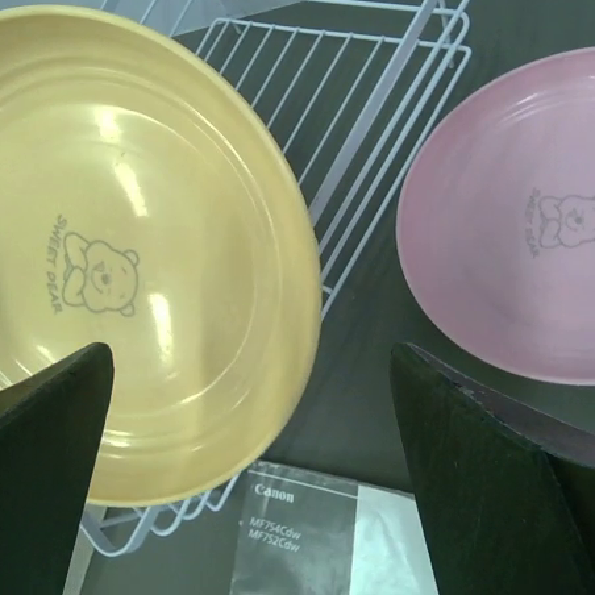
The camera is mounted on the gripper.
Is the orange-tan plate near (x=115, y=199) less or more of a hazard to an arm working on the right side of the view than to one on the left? Less.
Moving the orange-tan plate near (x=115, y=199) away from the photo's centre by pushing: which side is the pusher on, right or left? Right.
